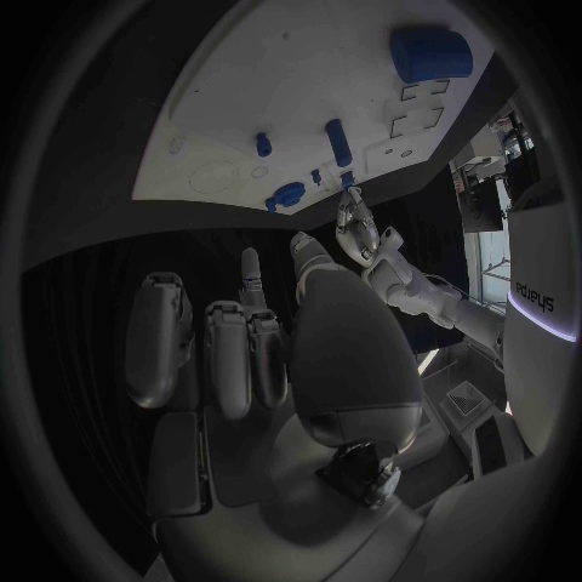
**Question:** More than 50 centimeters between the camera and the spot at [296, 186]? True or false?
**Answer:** False.

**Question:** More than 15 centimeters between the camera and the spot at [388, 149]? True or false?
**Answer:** True.

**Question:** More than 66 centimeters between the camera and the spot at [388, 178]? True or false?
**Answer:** False.

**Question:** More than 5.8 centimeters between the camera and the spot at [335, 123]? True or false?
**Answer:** True.

